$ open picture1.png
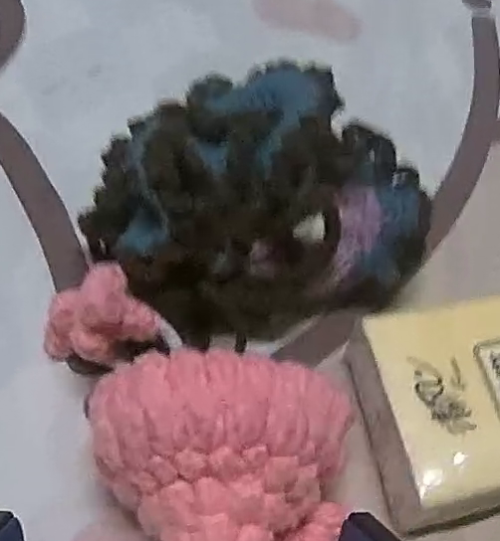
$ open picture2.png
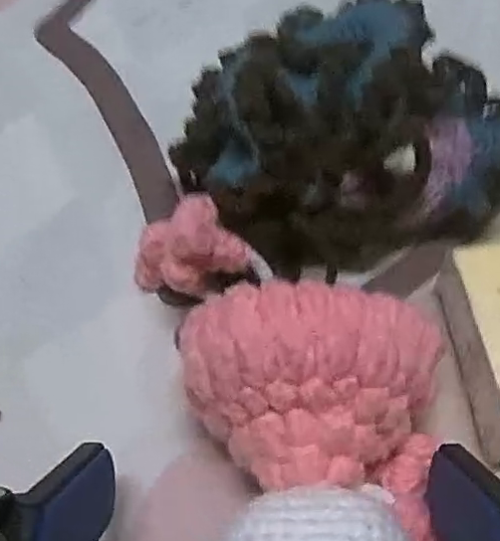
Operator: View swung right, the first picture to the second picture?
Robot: no
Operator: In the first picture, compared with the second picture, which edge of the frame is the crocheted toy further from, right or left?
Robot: right
